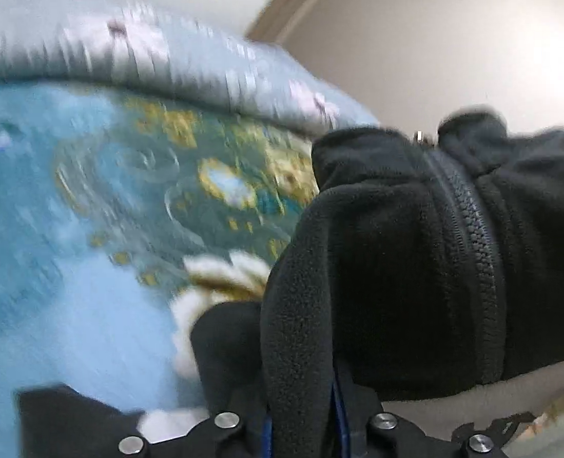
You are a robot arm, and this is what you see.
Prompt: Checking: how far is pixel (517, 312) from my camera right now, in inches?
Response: Looks like 3.2 in.

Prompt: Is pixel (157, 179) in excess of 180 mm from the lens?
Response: yep

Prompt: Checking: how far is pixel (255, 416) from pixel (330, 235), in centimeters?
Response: Around 6.4 cm, point to point.

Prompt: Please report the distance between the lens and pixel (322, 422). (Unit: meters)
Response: The depth is 0.076 m.

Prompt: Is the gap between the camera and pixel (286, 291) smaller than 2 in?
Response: nope

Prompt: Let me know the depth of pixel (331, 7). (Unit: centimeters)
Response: I'd say 262.8 cm.

